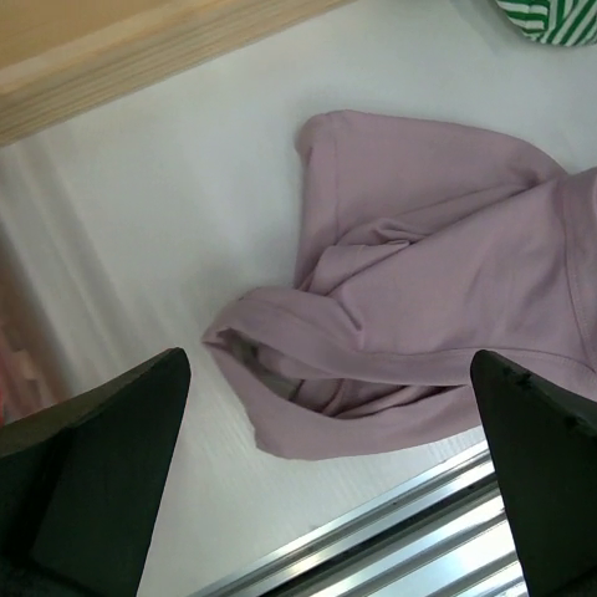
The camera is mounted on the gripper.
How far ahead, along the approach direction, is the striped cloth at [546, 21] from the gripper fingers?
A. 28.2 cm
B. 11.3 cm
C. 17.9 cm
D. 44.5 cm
A.
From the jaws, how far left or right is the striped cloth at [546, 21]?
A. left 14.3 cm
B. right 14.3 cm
B.
